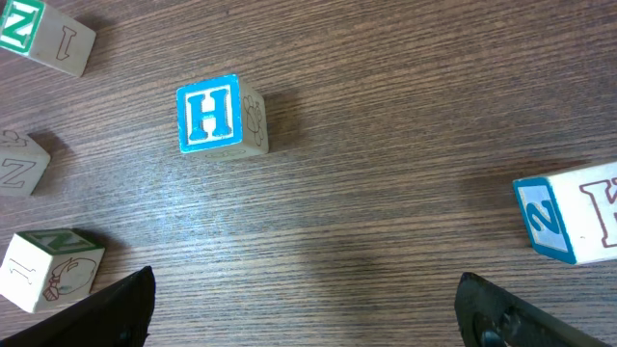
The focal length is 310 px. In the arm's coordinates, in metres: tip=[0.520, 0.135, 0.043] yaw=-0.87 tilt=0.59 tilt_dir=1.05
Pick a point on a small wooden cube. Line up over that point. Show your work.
Small wooden cube: at (222, 107)
Where the gripper would land: (330, 260)
Offset right in the image ~ -0.041 m
Offset up in the image ~ 0.066 m
Image right, in the arm's axes = (cos(yaw), sin(yaw)) = (cos(-0.87), sin(-0.87)) = (0.645, -0.764)
Image up, in the arm's axes = (-sin(yaw), cos(yaw)) = (0.764, 0.645)
Move = offset right * image right + offset up * image up = -0.041 * (0.645, -0.764) + 0.066 * (0.764, 0.645) = (0.024, 0.074) m
Target = tip + move = (0.520, 0.135) + (0.024, 0.074) = (0.544, 0.209) m
Length of the move = sqrt(0.024**2 + 0.074**2) = 0.078 m
Lined up before the move (within 0.02 m)? 0.078 >= 0.02, so no
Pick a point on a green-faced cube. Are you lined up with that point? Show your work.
Green-faced cube: at (52, 258)
Where the gripper would land: (330, 260)
Offset right in the image ~ -0.130 m
Offset up in the image ~ -0.001 m
Image right, in the arm's axes = (cos(yaw), sin(yaw)) = (cos(-0.87), sin(-0.87)) = (0.645, -0.764)
Image up, in the arm's axes = (-sin(yaw), cos(yaw)) = (0.764, 0.645)
Move = offset right * image right + offset up * image up = -0.130 * (0.645, -0.764) + (-0.001) * (0.764, 0.645) = (-0.085, 0.099) m
Target = tip + move = (0.520, 0.135) + (-0.085, 0.099) = (0.435, 0.234) m
Length of the move = sqrt((-0.085)**2 + 0.099**2) = 0.130 m
Lined up (within 0.02 m)? 0.130 >= 0.02, so no
